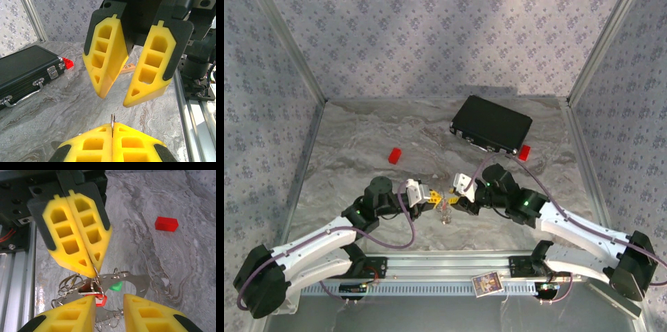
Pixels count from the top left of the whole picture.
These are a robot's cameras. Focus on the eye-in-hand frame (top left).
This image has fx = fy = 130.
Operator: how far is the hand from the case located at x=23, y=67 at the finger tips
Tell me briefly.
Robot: 413 mm away.
